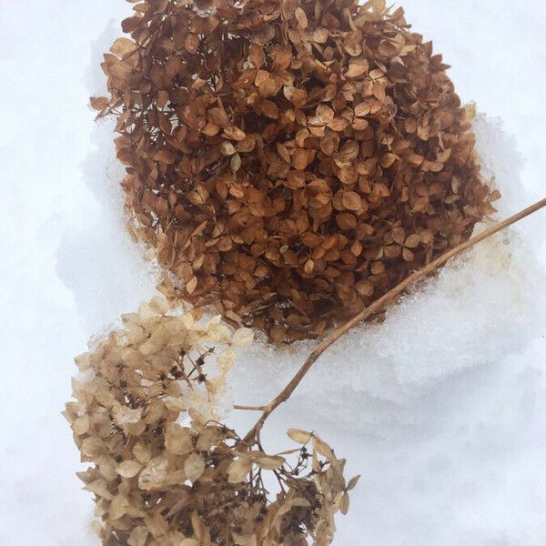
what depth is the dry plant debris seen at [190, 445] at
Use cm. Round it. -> around 54 centimetres
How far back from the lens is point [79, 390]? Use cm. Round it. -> around 56 centimetres
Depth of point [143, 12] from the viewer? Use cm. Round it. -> around 62 centimetres
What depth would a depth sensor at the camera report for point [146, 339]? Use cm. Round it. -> around 57 centimetres
